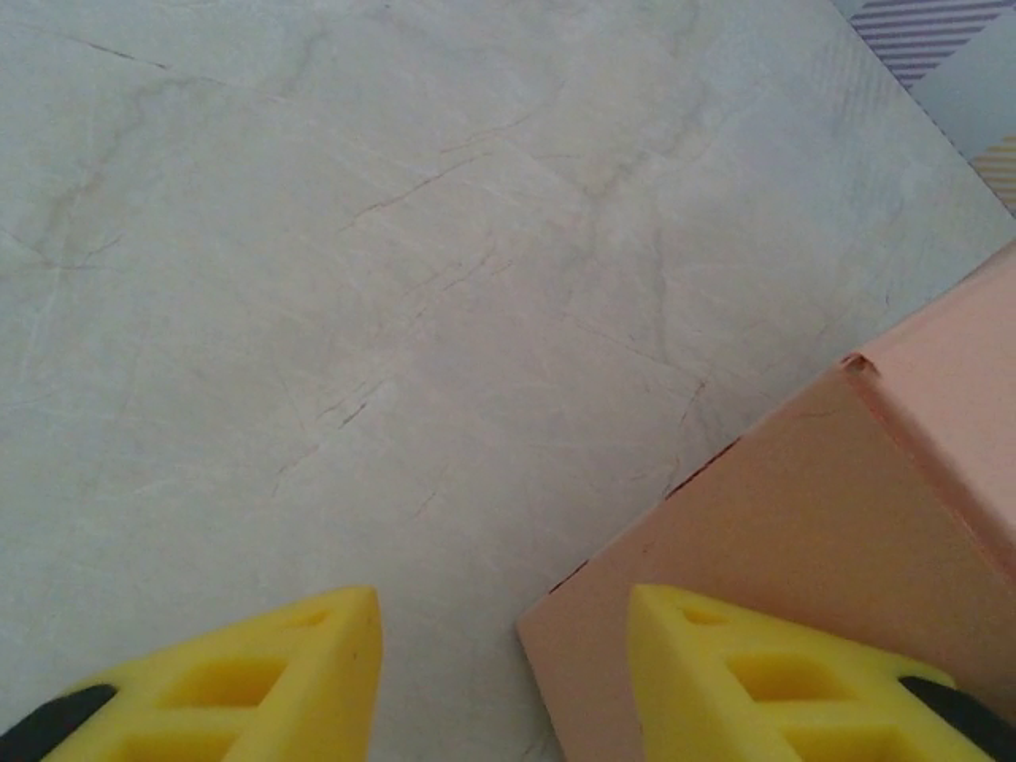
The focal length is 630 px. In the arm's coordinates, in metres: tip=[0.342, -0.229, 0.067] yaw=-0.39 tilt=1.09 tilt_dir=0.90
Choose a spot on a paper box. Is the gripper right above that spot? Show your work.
Paper box: at (826, 492)
Where the gripper would land: (392, 662)
Error right in the picture ≈ 0.022 m
Error up in the picture ≈ 0.009 m
Picture right, in the arm's axes = (cos(yaw), sin(yaw)) = (cos(-0.39), sin(-0.39)) = (0.925, -0.380)
Picture up, in the arm's axes = (-sin(yaw), cos(yaw)) = (0.380, 0.925)
Move = error right × picture right + error up × picture up = 0.022 × (0.925, -0.380) + 0.009 × (0.380, 0.925) = (0.024, 0.000) m
New position = tip + move = (0.342, -0.229) + (0.024, 0.000) = (0.366, -0.229) m
Length of the move = √(0.024² + 0.000²) = 0.024 m
Lined up (within 0.02 m)? 0.024 ≥ 0.02, so no
